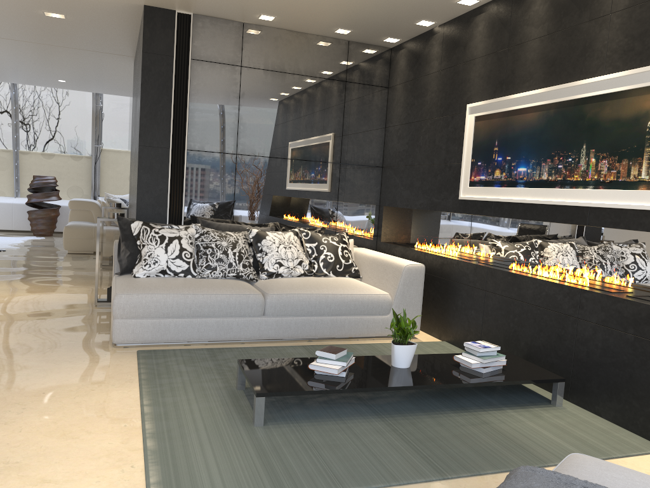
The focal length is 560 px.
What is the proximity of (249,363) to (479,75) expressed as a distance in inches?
119

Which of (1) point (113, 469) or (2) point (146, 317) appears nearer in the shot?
(1) point (113, 469)

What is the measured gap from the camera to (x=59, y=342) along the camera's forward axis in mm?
4264

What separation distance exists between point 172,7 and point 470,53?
9.19 feet

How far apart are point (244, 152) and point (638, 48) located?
12.0 feet

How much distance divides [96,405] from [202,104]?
334 centimetres

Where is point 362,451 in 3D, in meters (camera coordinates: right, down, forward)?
(0.18, 1.01, 2.75)

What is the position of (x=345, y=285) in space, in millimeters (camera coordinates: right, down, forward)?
(184, 370, 5010)

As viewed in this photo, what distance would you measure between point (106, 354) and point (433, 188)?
316 centimetres

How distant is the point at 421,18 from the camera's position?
5.13m

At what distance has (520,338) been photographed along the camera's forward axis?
13.5 ft

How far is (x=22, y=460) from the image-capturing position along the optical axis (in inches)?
97.0

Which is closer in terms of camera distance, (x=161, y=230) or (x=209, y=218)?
(x=161, y=230)

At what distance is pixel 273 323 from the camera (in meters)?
4.60

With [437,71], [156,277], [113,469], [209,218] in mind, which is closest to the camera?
[113,469]

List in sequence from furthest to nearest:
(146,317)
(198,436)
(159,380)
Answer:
(146,317)
(159,380)
(198,436)

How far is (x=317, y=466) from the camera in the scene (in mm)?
2568

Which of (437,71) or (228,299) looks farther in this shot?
(437,71)

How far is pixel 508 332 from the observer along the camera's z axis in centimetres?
425

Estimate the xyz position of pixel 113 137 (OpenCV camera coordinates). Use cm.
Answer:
(-468, -236, 1248)

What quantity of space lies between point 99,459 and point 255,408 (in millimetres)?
780

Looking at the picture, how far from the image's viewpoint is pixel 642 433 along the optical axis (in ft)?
10.4

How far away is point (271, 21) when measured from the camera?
5537mm
